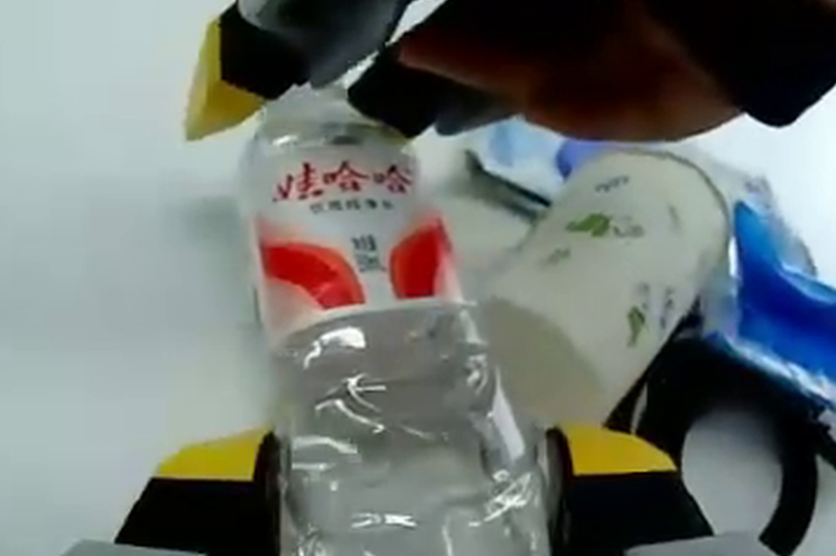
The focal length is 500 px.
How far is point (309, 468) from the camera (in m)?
0.094
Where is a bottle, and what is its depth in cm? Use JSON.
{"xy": [412, 489], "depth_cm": 9.3}
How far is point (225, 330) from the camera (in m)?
0.151
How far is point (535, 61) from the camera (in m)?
0.103
